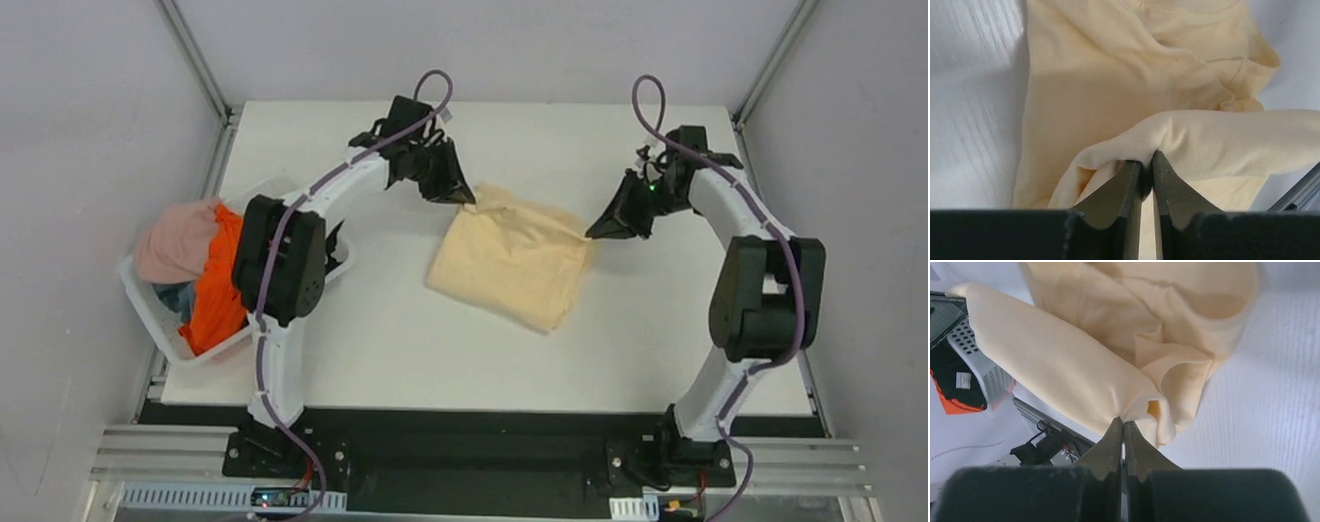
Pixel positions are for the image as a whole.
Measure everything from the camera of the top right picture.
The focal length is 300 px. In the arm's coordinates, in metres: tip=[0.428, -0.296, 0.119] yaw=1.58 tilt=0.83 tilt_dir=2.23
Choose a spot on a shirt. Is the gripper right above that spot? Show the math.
Shirt: at (1117, 63)
Where the gripper would land: (1065, 108)
Error right in the picture ≈ 0.043 m
Error up in the picture ≈ 0.025 m
Picture right, in the arm's axes = (cos(yaw), sin(yaw)) = (cos(1.58), sin(1.58)) = (-0.009, 1.000)
Picture up, in the arm's axes = (-sin(yaw), cos(yaw)) = (-1.000, -0.009)
Move = error right × picture right + error up × picture up = 0.043 × (-0.009, 1.000) + 0.025 × (-1.000, -0.009) = (-0.025, 0.043) m
Target = tip + move = (0.428, -0.296) + (-0.025, 0.043) = (0.403, -0.253) m
Length of the move = √((-0.025)² + 0.043²) = 0.050 m
Lined up (within 0.02 m)? 0.050 ≥ 0.02, so no
